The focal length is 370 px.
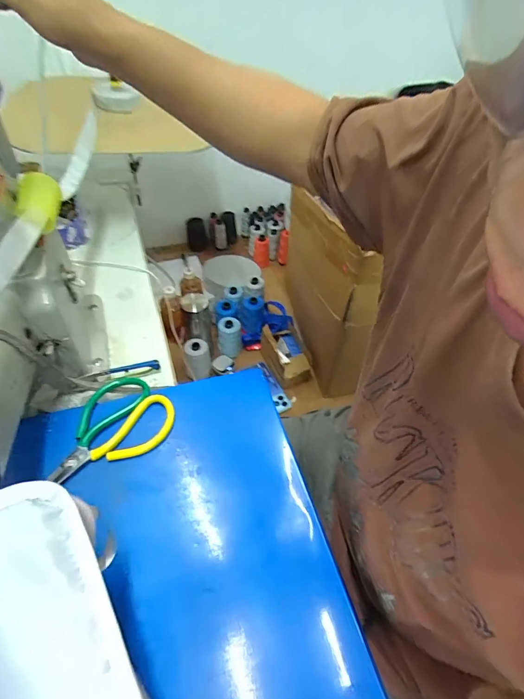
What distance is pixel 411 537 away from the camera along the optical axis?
31.5cm

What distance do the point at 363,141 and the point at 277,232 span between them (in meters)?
1.013

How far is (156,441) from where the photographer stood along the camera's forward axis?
437mm

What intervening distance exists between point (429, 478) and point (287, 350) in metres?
0.763

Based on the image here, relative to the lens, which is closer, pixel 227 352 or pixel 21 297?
pixel 21 297

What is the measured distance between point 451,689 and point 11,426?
53.1 cm

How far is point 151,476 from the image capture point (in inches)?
16.55

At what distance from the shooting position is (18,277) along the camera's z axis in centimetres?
38.8

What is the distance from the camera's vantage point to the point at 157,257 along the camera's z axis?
4.660ft

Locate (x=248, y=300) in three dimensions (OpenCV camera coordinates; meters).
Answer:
(-0.039, -0.142, 1.075)

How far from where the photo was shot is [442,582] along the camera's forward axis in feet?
0.936

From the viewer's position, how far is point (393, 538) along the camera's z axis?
33.0 centimetres

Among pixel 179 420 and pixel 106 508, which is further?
pixel 179 420

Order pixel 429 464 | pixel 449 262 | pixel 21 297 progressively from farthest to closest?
pixel 21 297 → pixel 429 464 → pixel 449 262

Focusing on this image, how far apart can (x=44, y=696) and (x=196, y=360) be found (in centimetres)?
77.5

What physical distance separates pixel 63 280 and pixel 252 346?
0.671 metres

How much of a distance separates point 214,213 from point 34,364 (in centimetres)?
108.4

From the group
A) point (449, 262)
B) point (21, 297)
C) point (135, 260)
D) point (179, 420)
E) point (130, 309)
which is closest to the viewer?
point (449, 262)

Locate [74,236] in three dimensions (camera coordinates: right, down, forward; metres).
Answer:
(-0.367, -0.222, 0.716)

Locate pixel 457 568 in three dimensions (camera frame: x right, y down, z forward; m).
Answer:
(0.140, 0.156, 0.261)

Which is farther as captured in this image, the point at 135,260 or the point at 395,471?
the point at 135,260

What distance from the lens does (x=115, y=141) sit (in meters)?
0.616

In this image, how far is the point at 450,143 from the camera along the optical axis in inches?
10.38
